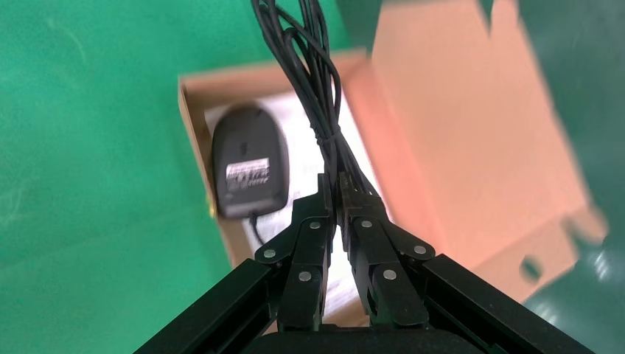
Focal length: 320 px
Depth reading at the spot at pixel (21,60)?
24.2 cm

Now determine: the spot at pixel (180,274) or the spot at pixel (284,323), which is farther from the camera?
the spot at pixel (180,274)

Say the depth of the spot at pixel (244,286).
8.7 cm

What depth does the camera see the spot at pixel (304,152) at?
32.7 cm

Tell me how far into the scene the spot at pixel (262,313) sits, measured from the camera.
9.4 cm

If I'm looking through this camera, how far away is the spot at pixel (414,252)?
10.1 cm

